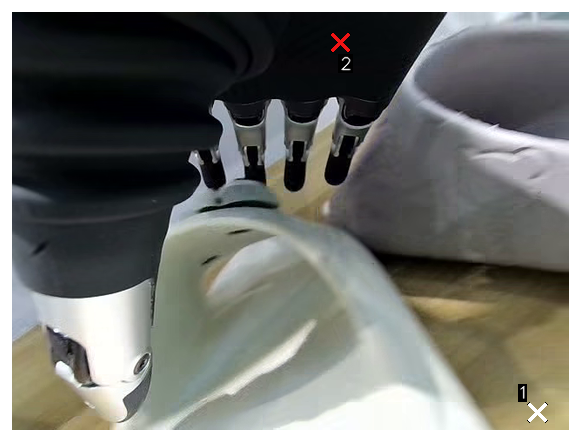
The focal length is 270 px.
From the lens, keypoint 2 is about 6.5 cm away.
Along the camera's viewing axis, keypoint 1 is 14.1 cm out.
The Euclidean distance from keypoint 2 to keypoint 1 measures 19.9 cm.
